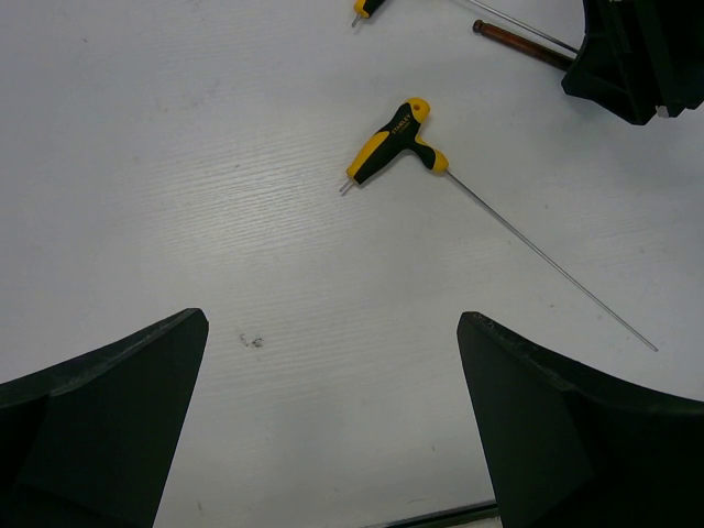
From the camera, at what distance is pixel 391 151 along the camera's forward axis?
1.001ft

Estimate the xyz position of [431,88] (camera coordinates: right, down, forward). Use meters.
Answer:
(0.064, -0.138, 0.323)

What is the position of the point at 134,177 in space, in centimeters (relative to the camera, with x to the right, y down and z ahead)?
(-15.7, -6.9, 31.5)

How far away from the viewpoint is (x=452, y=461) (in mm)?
294

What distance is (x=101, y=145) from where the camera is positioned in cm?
31.8

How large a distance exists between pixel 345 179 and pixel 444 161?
72 mm

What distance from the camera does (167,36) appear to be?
0.328 metres

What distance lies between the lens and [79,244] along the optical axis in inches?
12.20

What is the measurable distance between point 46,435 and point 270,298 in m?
0.233

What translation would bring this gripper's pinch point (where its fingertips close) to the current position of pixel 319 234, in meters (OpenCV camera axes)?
(-0.015, -0.043, 0.161)

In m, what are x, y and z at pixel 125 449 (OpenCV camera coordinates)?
(-0.051, 0.041, 0.098)

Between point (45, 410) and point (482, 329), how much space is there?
10.6cm

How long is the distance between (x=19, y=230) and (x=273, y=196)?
18.8cm

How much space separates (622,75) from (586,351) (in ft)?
0.595

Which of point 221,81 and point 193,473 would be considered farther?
point 221,81

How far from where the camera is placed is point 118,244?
31.0cm

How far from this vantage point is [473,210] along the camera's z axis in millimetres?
313

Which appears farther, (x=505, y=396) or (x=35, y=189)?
(x=35, y=189)

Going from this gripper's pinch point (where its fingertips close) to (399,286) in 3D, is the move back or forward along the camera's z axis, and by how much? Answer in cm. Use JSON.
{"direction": "forward", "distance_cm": 15.7}

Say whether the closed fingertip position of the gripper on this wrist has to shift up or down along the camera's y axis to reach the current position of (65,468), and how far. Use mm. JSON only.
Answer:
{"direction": "down", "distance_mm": 19}

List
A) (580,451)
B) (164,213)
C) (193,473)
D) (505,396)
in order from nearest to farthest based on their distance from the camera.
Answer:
1. (580,451)
2. (505,396)
3. (193,473)
4. (164,213)

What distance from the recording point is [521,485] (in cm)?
9.8

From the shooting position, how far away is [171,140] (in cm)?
31.9

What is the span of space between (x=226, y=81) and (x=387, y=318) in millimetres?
215

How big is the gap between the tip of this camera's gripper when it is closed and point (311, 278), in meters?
0.160

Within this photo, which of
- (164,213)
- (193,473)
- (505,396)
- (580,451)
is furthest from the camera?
(164,213)
